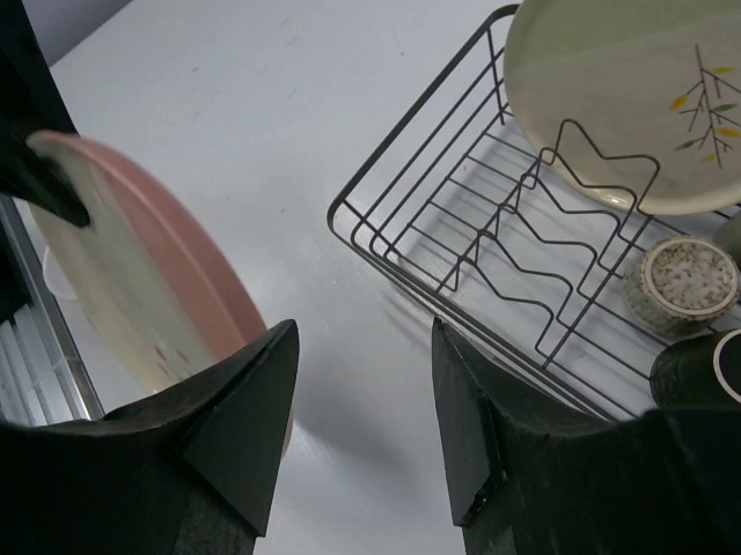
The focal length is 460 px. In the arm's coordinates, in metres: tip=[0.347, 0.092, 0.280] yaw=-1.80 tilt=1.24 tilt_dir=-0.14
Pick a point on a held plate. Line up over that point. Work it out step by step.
Held plate: pixel (139, 267)
Going straight down, the gripper lands at: (451, 402)
Gap right in the picture: about -0.122 m
Gap up in the picture: about 0.043 m
Picture right, in the arm's axes = (cos(yaw), sin(yaw)) = (cos(-1.80), sin(-1.80)) = (-0.227, -0.974)
Picture up, in the arm's axes = (-sin(yaw), cos(yaw)) = (0.974, -0.227)
Move = gap right * picture right + gap up * picture up = -0.122 * (-0.227, -0.974) + 0.043 * (0.974, -0.227) = (0.070, 0.109) m
Target = tip + move = (0.347, 0.092) + (0.070, 0.109) = (0.417, 0.201) m
Length of the move = sqrt(0.070^2 + 0.109^2) = 0.130 m
Already lined up (within 0.02 m)? 0.130 >= 0.02, so no
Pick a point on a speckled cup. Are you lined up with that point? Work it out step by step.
Speckled cup: pixel (684, 278)
Going straight down, the gripper lands at: (451, 402)
Gap right in the picture: about 0.177 m
Gap up in the picture: about 0.078 m
Picture right, in the arm's axes = (cos(yaw), sin(yaw)) = (cos(-1.80), sin(-1.80)) = (-0.227, -0.974)
Picture up, in the arm's axes = (-sin(yaw), cos(yaw)) = (0.974, -0.227)
Move = gap right * picture right + gap up * picture up = 0.177 * (-0.227, -0.974) + 0.078 * (0.974, -0.227) = (0.036, -0.190) m
Target = tip + move = (0.347, 0.092) + (0.036, -0.190) = (0.383, -0.098) m
Length of the move = sqrt(0.036^2 + (-0.190)^2) = 0.193 m
Lined up (within 0.02 m)? 0.193 >= 0.02, so no
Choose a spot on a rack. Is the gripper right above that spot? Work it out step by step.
Rack: pixel (463, 230)
Going straight down, the gripper lands at: (451, 402)
Gap right in the picture: about 0.019 m
Gap up in the picture: about 0.161 m
Picture right, in the arm's axes = (cos(yaw), sin(yaw)) = (cos(-1.80), sin(-1.80)) = (-0.227, -0.974)
Picture up, in the arm's axes = (-sin(yaw), cos(yaw)) = (0.974, -0.227)
Move = gap right * picture right + gap up * picture up = 0.019 * (-0.227, -0.974) + 0.161 * (0.974, -0.227) = (0.153, -0.055) m
Target = tip + move = (0.347, 0.092) + (0.153, -0.055) = (0.500, 0.037) m
Length of the move = sqrt(0.153^2 + (-0.055)^2) = 0.163 m
Lined up (within 0.02 m)? 0.163 >= 0.02, so no
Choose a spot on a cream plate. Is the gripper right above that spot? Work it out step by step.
Cream plate: pixel (625, 93)
Going straight down, the gripper lands at: (451, 402)
Gap right in the picture: about 0.146 m
Gap up in the picture: about 0.201 m
Picture right, in the arm's axes = (cos(yaw), sin(yaw)) = (cos(-1.80), sin(-1.80)) = (-0.227, -0.974)
Picture up, in the arm's axes = (-sin(yaw), cos(yaw)) = (0.974, -0.227)
Move = gap right * picture right + gap up * picture up = 0.146 * (-0.227, -0.974) + 0.201 * (0.974, -0.227) = (0.163, -0.188) m
Target = tip + move = (0.347, 0.092) + (0.163, -0.188) = (0.510, -0.096) m
Length of the move = sqrt(0.163^2 + (-0.188)^2) = 0.249 m
Lined up (within 0.02 m)? 0.249 >= 0.02, so no
